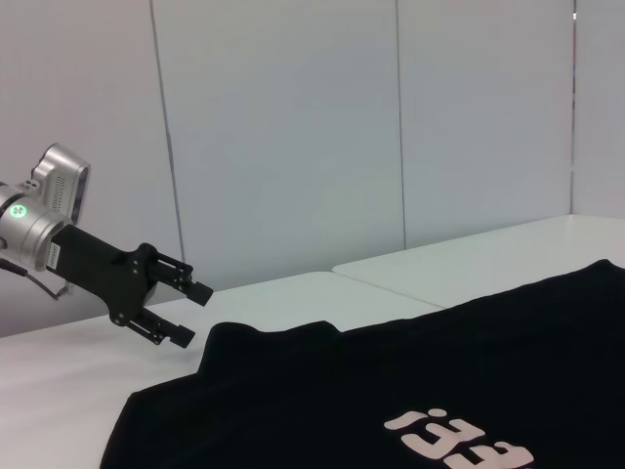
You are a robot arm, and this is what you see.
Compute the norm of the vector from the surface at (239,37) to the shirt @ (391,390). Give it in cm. I get 60.1 cm.
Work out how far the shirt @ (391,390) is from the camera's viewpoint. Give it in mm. Looks like 495 mm.
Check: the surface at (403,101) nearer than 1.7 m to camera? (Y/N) Y
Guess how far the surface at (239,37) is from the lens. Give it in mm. 882 mm or so.
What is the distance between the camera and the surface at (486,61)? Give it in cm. I'd estimate 108.5 cm.
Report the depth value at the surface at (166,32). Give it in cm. The surface at (166,32) sits about 83.8 cm away.
